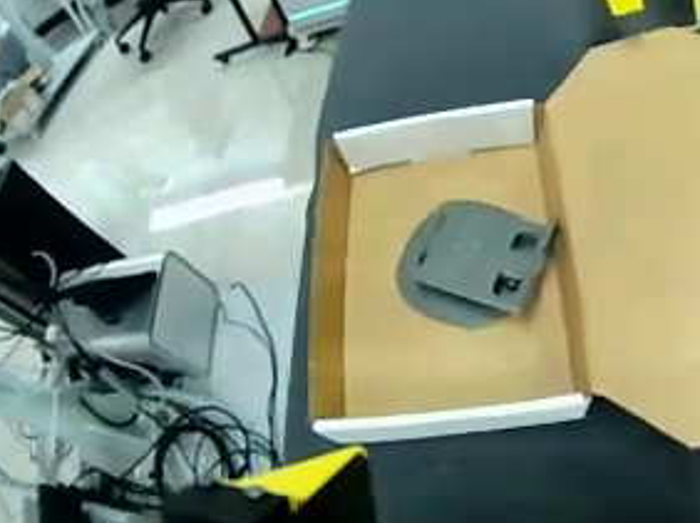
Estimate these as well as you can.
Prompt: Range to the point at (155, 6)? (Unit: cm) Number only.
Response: 242.5

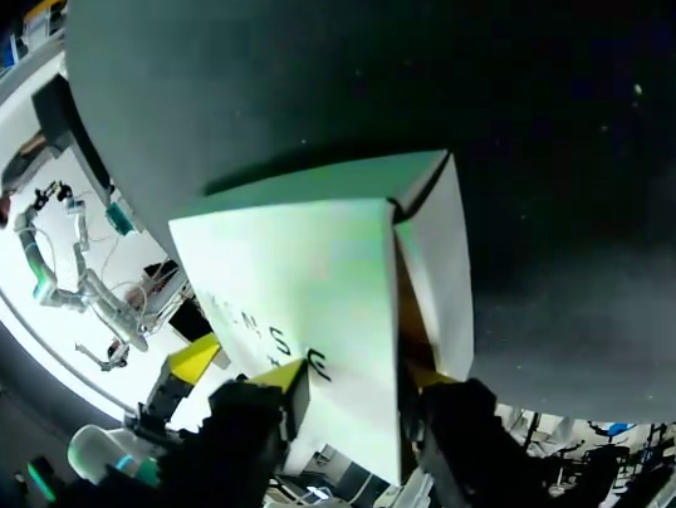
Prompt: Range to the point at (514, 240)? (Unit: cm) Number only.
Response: 8.1

